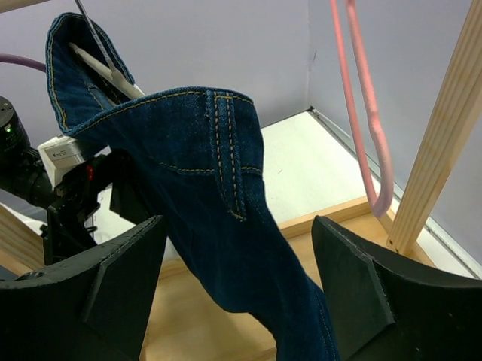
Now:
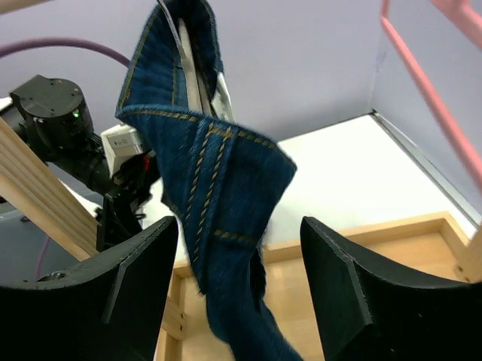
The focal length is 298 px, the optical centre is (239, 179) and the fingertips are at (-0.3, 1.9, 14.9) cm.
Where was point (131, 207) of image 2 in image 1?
[78, 218]
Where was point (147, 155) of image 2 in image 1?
[90, 164]
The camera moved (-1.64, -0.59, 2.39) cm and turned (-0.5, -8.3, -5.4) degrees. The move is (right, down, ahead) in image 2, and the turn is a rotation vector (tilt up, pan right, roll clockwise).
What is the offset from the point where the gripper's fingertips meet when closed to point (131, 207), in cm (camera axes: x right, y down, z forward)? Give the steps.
Same point in image 1: (78, 218)
Lens distortion: small
Corrected for the turn = (78, 218) rotated by (0.5, 8.3, 5.4) degrees = (128, 201)
Parallax in y = 201 - 207 = -6 px, too small to triangulate
Estimated depth ≈ 32.4 cm
Right of the camera = (x - centre x) * depth / focal length = (131 - 239) * 32.4 / 298 = -11.7 cm
Down from the camera = (y - centre y) * depth / focal length = (207 - 179) * 32.4 / 298 = 3.0 cm
From the fingertips = (right, down, depth) - fingertips = (-11.7, 3.0, 32.4) - (-0.3, 1.9, 14.9) = (-11.4, 1.1, 17.5) cm
Between the fingers? no
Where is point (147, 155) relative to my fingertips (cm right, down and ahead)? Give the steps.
Same point in image 1: (90, 164)
Lens distortion: small
Corrected for the turn = (90, 164) rotated by (0.5, 8.3, 5.4) degrees = (143, 151)
Parallax in x = 143 - 147 = -4 px, too small to triangulate
Estimated depth ≈ 33.4 cm
Right of the camera = (x - centre x) * depth / focal length = (147 - 239) * 33.4 / 298 = -10.3 cm
Down from the camera = (y - centre y) * depth / focal length = (155 - 179) * 33.4 / 298 = -2.7 cm
From the fingertips = (right, down, depth) - fingertips = (-10.3, -2.7, 33.4) - (-0.3, 1.9, 14.9) = (-10.0, -4.6, 18.5) cm
Between the fingers? no
